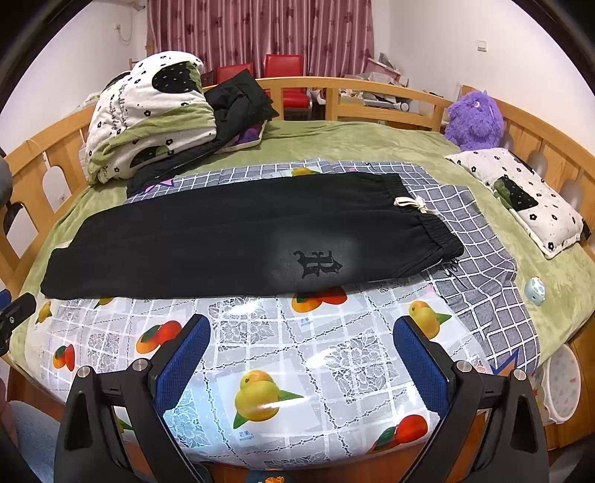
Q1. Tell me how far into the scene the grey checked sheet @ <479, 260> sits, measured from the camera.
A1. Depth: 14 in.

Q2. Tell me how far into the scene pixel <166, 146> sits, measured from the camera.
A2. Depth: 24 in.

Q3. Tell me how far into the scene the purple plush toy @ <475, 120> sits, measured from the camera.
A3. Depth: 29 in.

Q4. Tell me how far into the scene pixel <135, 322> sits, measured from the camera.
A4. Depth: 11 in.

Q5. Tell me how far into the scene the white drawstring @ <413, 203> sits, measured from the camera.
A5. Depth: 18 in.

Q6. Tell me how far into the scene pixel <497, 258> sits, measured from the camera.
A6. Depth: 14 in.

